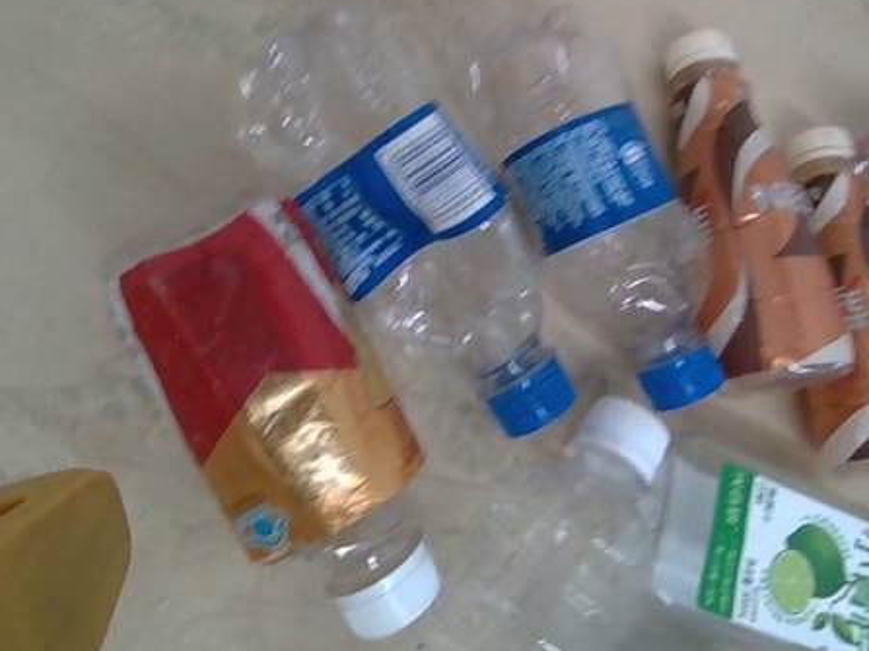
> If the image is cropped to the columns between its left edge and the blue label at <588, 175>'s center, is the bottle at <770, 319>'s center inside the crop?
no
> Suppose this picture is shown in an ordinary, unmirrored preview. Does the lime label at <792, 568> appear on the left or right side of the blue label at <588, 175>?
right
